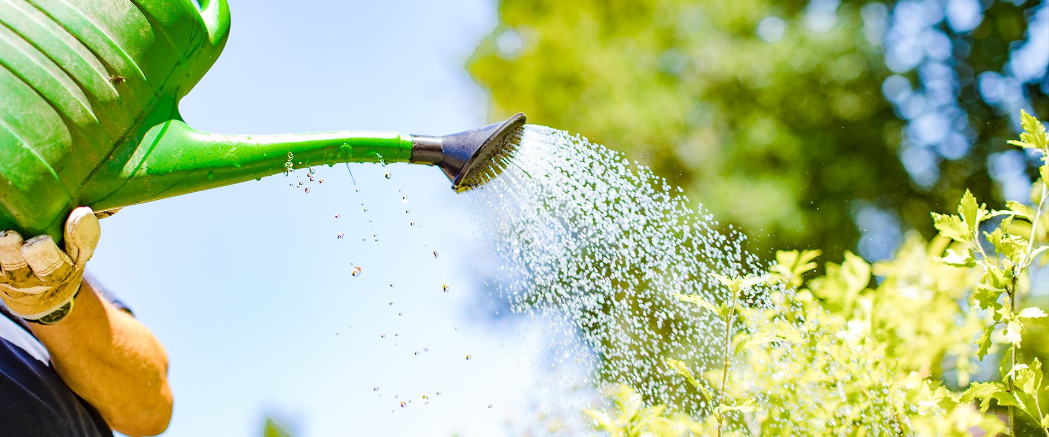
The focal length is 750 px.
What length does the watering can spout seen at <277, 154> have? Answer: 338 mm.
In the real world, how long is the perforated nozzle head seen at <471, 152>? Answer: 99 mm.
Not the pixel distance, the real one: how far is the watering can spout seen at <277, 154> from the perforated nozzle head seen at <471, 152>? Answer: 170 mm.
